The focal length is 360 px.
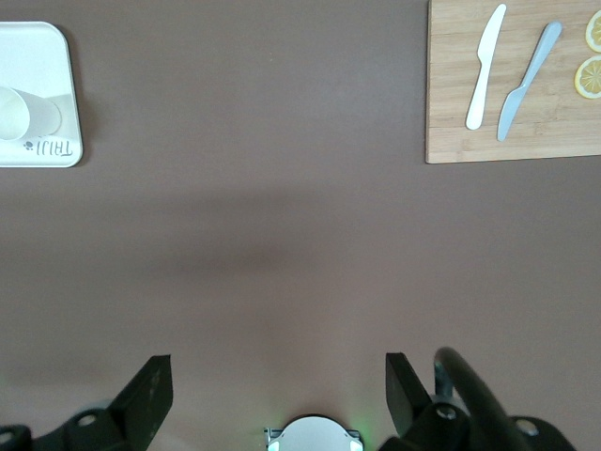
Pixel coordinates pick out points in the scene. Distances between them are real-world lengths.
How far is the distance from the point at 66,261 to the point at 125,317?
0.146 meters

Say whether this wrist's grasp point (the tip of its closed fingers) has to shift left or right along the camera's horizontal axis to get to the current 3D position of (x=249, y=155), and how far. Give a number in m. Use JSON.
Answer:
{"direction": "left", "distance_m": 0.076}

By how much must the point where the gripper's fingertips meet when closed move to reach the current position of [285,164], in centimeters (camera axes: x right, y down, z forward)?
(-1.7, -16.2, 43.4)

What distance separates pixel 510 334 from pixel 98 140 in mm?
795

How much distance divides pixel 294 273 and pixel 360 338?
174 millimetres

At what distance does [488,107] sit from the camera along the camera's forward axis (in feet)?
1.803

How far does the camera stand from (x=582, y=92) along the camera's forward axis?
1.775 feet

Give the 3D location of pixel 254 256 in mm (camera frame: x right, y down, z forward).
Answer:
(-83, 52, 638)

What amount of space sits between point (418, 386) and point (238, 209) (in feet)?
1.732

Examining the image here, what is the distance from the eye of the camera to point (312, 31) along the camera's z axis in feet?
1.793

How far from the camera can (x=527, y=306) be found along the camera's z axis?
0.639m

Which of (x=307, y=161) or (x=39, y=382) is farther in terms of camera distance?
(x=39, y=382)

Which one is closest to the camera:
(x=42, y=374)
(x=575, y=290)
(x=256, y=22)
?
(x=256, y=22)

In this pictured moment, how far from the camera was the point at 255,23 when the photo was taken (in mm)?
547

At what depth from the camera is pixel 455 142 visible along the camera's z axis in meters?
0.564

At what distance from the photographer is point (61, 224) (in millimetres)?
638

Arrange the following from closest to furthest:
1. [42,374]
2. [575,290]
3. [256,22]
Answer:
[256,22] < [575,290] < [42,374]

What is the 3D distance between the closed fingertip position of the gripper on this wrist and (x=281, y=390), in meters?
0.598

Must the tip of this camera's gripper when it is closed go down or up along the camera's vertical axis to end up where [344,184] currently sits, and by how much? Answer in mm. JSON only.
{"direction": "up", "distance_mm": 130}

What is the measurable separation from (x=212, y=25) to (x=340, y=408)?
2.337ft

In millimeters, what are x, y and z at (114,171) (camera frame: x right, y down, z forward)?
(-319, -94, 611)

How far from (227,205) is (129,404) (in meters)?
0.518

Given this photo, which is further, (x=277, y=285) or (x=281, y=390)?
(x=281, y=390)

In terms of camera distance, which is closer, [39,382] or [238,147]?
[238,147]

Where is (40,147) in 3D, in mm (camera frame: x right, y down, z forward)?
(-437, -132, 601)

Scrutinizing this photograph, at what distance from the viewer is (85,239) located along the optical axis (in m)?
0.643

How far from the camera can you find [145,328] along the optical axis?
0.682 metres
